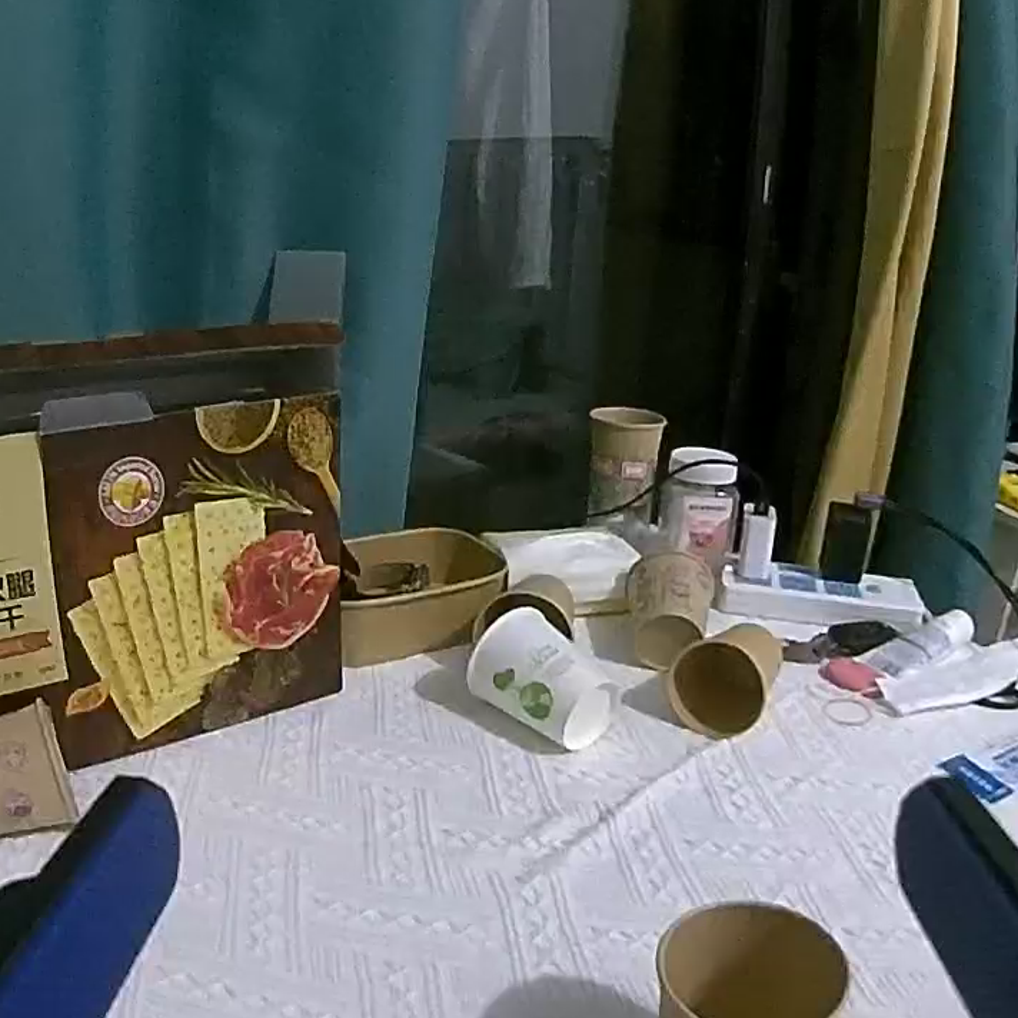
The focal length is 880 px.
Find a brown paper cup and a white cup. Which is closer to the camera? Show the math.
Brown paper cup: at (754, 980), depth: about 32.2 cm
White cup: at (524, 669), depth: about 57.0 cm
Compare the depths: 32.2 < 57.0
Closer to the camera: brown paper cup
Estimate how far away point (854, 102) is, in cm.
113.5
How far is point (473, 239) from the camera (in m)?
1.600
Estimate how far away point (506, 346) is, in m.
1.619
